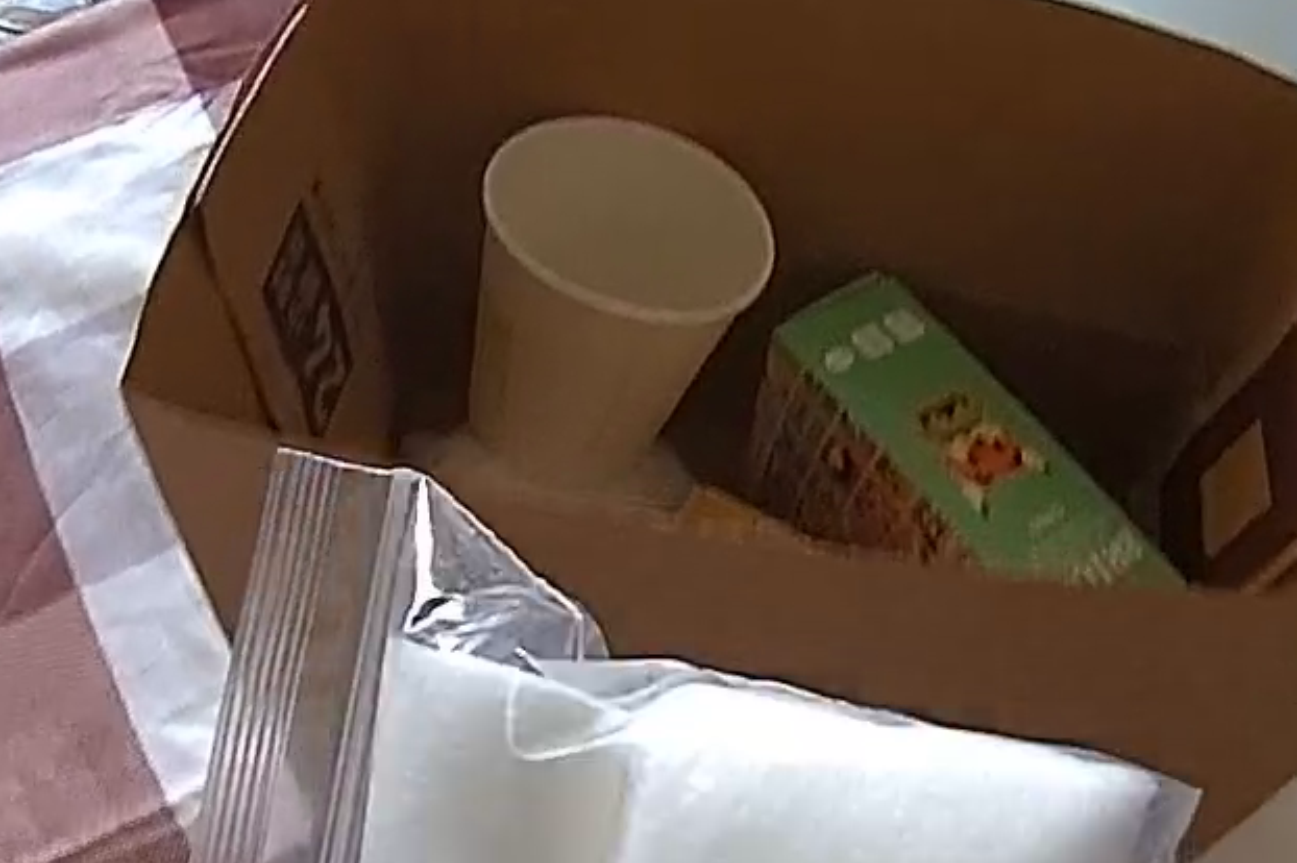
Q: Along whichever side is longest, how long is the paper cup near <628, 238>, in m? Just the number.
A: 0.093
